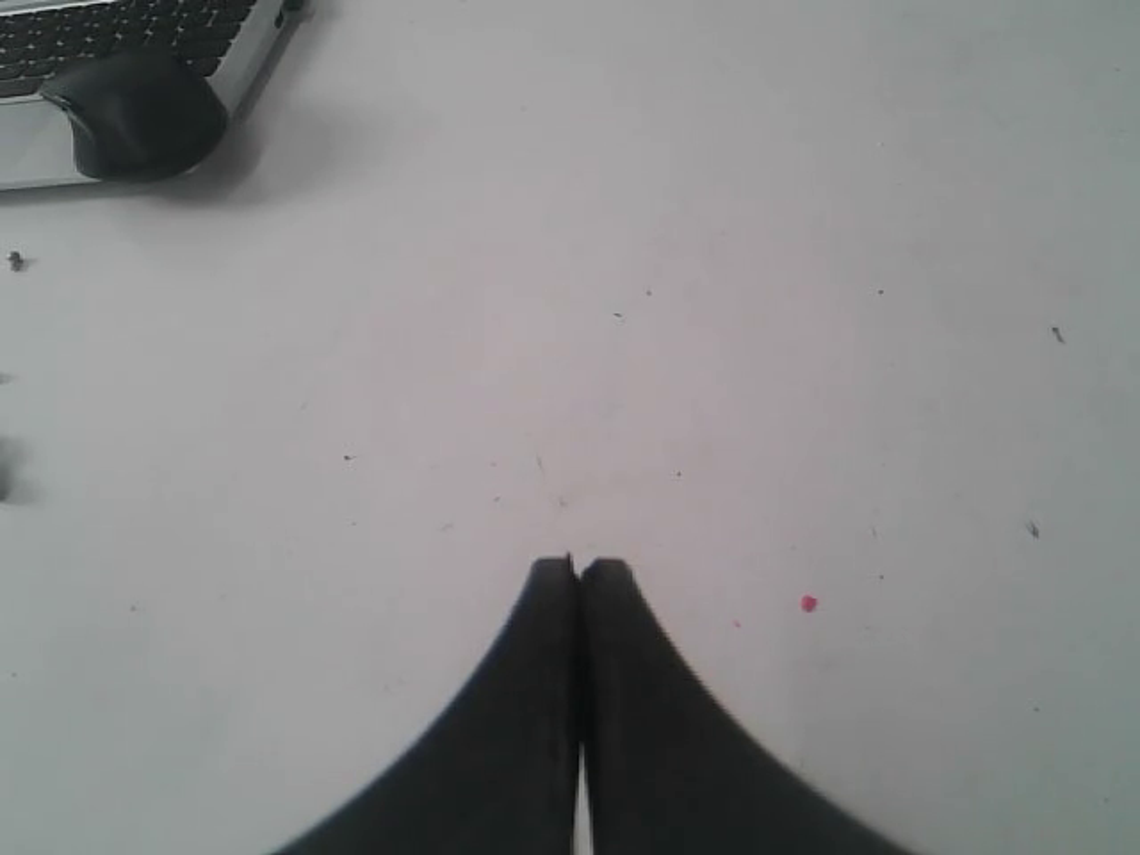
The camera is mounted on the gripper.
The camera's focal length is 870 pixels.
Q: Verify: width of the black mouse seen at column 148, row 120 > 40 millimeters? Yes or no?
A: Yes
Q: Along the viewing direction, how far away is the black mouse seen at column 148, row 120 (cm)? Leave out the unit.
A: 38.1
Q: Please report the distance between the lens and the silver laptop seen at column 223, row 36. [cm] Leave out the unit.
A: 47.5
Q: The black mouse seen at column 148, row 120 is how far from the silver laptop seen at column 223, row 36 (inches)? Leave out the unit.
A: 4.7
